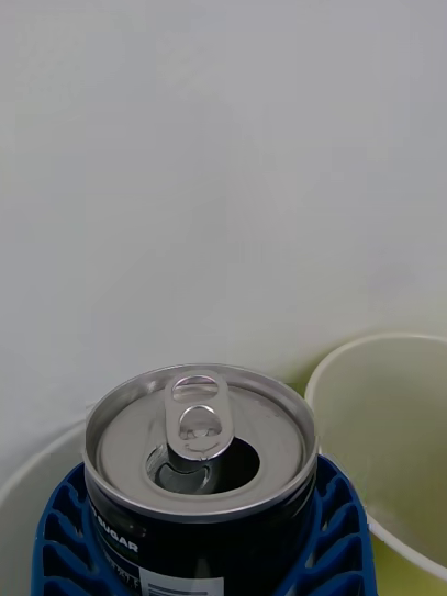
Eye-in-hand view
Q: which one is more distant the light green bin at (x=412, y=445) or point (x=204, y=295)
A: light green bin at (x=412, y=445)
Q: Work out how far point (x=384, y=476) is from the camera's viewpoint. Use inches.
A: 16
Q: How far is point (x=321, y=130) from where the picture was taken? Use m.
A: 0.26
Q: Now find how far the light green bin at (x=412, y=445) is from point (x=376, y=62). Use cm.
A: 32
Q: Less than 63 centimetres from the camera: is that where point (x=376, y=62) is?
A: Yes.
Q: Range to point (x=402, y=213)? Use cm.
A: 32
